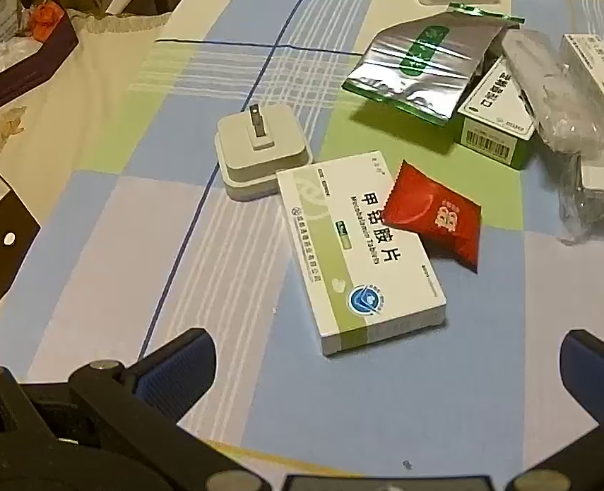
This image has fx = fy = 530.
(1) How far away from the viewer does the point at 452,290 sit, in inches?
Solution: 12.0 inches
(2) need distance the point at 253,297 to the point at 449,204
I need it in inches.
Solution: 5.1 inches
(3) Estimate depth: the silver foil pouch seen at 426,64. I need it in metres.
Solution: 0.364 metres
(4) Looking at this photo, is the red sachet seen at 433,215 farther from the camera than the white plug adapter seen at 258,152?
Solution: nope
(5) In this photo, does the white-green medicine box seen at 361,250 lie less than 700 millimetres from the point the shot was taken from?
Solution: yep
